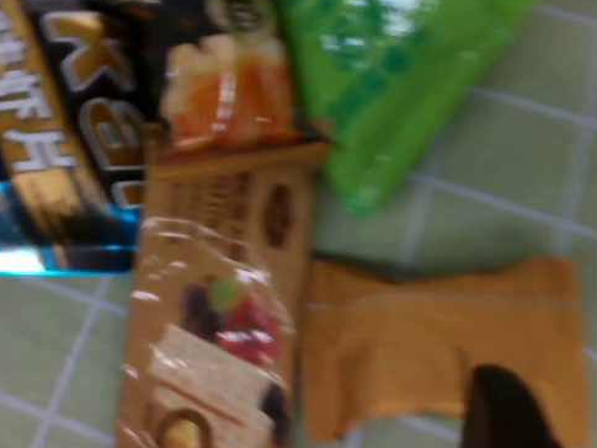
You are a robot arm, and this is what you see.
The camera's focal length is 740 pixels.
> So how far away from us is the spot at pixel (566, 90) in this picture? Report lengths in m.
around 0.281 m
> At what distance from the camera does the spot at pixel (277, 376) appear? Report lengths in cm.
around 23.8 cm
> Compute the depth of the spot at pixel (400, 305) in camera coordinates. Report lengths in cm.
around 23.9 cm
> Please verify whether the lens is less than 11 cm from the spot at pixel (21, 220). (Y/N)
N
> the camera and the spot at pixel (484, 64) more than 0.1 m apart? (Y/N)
Y
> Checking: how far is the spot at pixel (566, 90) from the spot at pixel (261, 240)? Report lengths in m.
around 0.131 m
